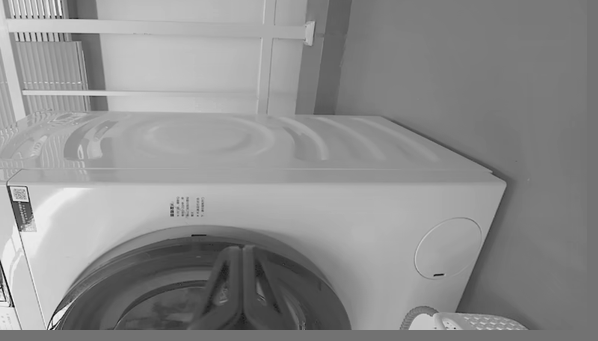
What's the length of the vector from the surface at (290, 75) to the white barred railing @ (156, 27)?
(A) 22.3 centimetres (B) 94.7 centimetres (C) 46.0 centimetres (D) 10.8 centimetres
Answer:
C
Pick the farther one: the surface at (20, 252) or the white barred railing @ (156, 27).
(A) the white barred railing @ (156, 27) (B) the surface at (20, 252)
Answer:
A
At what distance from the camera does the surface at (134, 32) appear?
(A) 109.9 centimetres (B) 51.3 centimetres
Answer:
A
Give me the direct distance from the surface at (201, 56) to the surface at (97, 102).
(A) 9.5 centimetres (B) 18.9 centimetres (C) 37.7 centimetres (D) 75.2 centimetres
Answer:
C
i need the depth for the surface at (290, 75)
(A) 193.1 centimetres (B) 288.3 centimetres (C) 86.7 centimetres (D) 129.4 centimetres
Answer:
D
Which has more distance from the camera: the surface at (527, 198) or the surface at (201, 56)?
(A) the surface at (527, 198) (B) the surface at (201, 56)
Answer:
B
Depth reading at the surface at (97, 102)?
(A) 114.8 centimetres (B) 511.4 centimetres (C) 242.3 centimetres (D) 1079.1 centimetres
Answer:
A
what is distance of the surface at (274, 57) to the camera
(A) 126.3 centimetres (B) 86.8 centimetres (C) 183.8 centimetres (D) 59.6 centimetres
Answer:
A
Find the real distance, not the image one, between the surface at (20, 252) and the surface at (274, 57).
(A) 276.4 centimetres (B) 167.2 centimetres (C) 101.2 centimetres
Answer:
C
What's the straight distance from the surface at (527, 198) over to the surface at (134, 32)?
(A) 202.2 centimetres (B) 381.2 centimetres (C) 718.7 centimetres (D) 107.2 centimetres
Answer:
D
